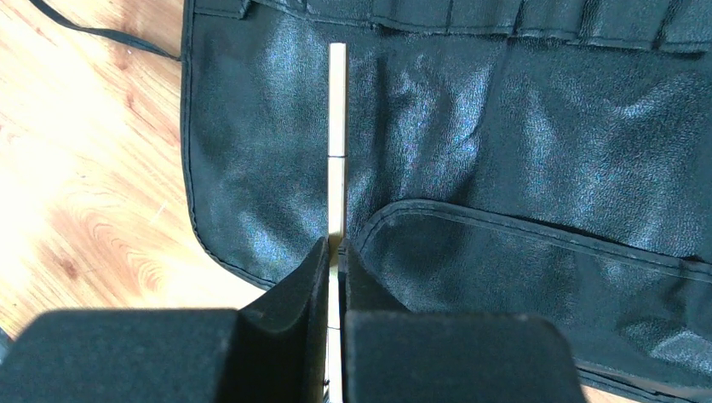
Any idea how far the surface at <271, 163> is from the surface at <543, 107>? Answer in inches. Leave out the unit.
4.9
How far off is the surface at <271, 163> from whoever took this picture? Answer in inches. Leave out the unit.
7.3
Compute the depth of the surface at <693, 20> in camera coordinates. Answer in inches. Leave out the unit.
4.6
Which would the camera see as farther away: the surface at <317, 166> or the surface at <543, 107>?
surface at <317, 166>
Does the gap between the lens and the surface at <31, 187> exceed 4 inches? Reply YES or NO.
YES
